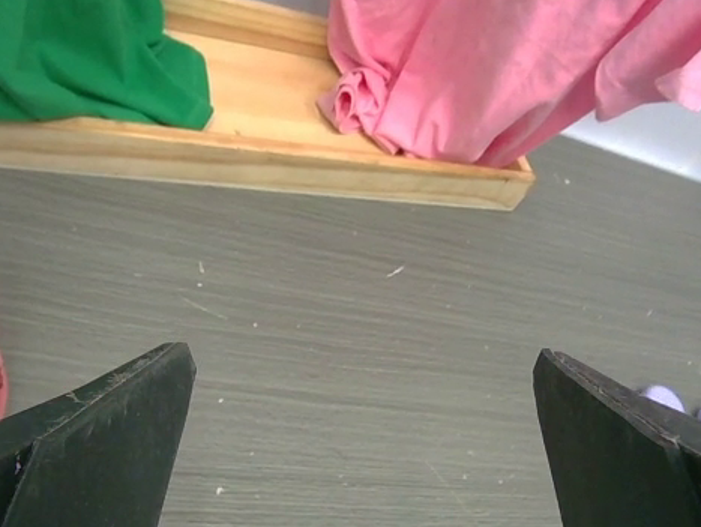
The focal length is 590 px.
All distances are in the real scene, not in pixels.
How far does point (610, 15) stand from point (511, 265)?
0.851 ft

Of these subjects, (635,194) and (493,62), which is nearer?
(493,62)

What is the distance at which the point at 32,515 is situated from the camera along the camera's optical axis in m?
0.079

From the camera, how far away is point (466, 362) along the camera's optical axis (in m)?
0.537

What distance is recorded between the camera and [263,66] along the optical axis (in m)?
0.675

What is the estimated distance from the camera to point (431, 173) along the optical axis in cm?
60.7

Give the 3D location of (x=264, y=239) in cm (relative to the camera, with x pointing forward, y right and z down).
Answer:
(53.4, -7.6, -2.1)

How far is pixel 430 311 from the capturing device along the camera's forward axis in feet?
1.829

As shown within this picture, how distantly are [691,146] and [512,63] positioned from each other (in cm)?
55.1

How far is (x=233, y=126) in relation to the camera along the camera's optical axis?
0.599m

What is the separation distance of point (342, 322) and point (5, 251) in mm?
264

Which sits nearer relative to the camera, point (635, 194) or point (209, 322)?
point (209, 322)

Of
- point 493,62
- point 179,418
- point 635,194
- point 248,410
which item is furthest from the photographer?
point 635,194

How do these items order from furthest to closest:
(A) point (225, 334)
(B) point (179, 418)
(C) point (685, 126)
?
(C) point (685, 126) → (A) point (225, 334) → (B) point (179, 418)

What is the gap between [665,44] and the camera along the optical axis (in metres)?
0.468

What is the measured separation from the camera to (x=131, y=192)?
0.509m

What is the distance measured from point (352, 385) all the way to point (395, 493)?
0.299 ft

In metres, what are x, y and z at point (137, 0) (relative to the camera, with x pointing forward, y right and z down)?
(0.576, -0.203, -0.250)

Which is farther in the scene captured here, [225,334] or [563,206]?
[563,206]

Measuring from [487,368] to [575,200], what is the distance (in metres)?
0.338

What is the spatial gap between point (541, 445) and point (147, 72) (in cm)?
49.9

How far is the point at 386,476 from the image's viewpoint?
1.443 ft

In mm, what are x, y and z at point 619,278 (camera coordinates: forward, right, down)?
(708, 329, 19)
